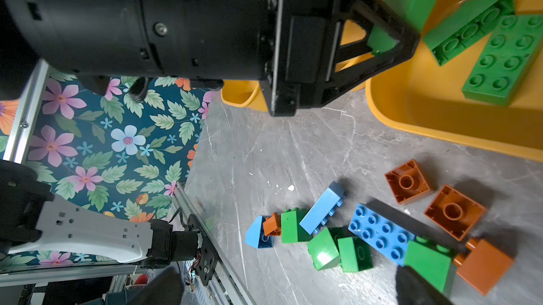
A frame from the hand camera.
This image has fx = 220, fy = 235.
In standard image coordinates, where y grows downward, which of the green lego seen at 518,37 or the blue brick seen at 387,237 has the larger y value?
The blue brick
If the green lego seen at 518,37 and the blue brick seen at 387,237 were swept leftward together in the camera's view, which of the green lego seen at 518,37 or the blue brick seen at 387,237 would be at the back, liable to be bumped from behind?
The green lego
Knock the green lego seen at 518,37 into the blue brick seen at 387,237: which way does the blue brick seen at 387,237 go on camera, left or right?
Left
